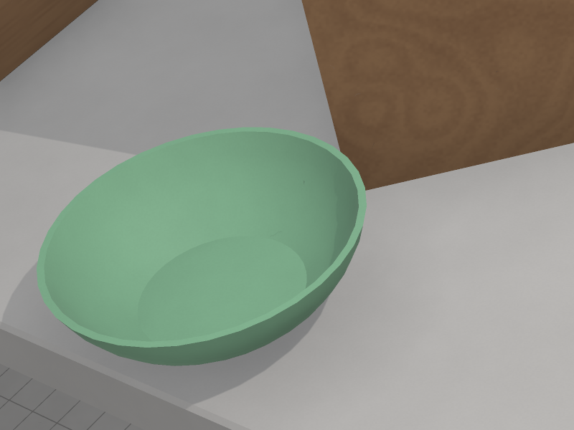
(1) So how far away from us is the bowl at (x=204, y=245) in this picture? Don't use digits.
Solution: six hundred fifteen millimetres
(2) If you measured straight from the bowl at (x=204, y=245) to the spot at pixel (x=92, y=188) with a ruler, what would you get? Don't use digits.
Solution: fifty-one millimetres
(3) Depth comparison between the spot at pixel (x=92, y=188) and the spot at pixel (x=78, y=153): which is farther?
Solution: the spot at pixel (x=78, y=153)
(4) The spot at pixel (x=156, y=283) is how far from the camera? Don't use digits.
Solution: six hundred two millimetres
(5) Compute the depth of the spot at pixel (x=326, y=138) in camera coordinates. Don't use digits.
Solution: six hundred sixty-two millimetres
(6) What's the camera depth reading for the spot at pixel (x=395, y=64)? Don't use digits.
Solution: five hundred ninety millimetres
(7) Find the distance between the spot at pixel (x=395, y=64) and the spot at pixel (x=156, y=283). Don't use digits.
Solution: one hundred thirty millimetres
